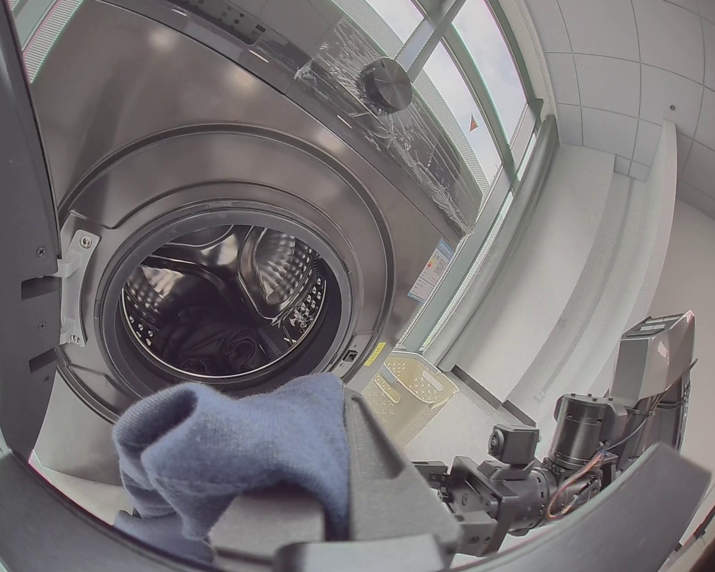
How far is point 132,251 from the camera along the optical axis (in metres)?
0.15

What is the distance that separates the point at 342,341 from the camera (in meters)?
0.36

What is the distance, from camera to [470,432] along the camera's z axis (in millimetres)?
1351

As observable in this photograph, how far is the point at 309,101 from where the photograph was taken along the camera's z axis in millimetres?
171

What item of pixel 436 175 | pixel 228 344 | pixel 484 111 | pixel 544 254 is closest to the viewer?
pixel 436 175

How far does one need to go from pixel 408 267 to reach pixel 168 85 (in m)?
0.36

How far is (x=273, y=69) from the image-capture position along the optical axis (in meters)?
0.14

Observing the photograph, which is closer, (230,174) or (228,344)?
(230,174)

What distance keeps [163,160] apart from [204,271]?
364mm

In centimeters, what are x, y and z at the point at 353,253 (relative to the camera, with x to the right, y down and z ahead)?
(-0.4, -4.1, 29.8)

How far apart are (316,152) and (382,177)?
86 millimetres

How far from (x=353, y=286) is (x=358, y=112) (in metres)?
0.21

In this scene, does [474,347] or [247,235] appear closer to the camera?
[247,235]

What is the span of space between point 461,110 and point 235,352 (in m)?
1.76

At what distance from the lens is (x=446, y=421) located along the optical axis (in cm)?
136.5

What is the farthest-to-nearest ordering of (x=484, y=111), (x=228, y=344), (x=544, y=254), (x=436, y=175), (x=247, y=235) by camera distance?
(x=544, y=254)
(x=484, y=111)
(x=247, y=235)
(x=228, y=344)
(x=436, y=175)

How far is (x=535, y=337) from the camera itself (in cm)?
186.3

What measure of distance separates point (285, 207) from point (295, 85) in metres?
0.12

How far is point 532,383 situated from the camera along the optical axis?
1982mm

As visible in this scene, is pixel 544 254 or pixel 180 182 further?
pixel 544 254

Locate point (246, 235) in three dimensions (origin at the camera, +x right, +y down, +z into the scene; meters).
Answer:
(-0.237, -0.107, 0.463)

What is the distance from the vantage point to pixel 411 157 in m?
0.26

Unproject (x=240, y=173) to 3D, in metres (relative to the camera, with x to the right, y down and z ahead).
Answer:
(-0.103, -0.101, 0.180)
